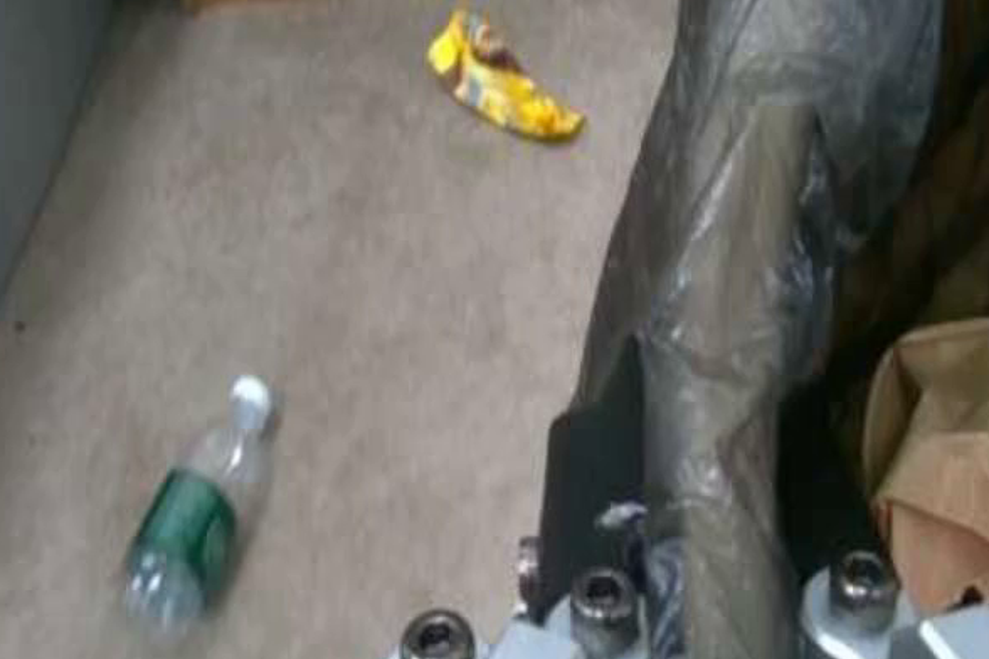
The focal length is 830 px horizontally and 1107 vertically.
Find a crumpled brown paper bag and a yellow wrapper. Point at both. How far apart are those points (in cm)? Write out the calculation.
Crumpled brown paper bag: at (962, 464), depth ≈ 22.5 cm
Yellow wrapper: at (503, 86), depth ≈ 85.3 cm
Gap across the image ≈ 31.2 cm
Depth gap = 85.3 - 22.5 = 62.8 cm
Straight-line distance = √(gap across the image² + depth gap²) = √(31.2² + 62.8²) = 70.1 cm
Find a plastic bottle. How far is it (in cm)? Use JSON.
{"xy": [195, 516], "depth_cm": 56.2}
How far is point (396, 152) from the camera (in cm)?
85.3
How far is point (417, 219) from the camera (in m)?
0.797
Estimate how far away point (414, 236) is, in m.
0.786
